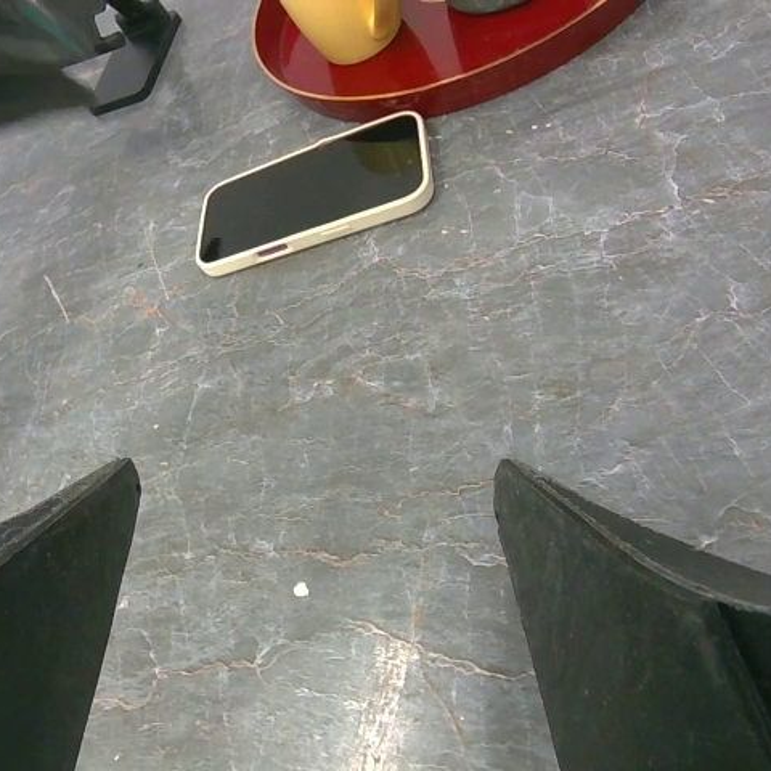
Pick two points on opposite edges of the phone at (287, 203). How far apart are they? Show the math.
Real size: about 15.0 cm
Edge pixels: (199, 234), (428, 155)
Size in the image = sqrt((428 - 199)^2 + (234 - 155)^2) = 242 px
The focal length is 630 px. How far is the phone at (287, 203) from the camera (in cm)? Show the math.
Depth = focal length * real size / size in the image = 630 * 15.0 / 242 = 39.0 cm
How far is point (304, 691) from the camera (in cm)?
25.2
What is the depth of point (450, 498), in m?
0.26
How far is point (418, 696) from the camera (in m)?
0.23
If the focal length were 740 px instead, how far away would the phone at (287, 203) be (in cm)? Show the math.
Depth = focal length * real size / size in the image = 740 * 15.0 / 242 = 45.9 cm
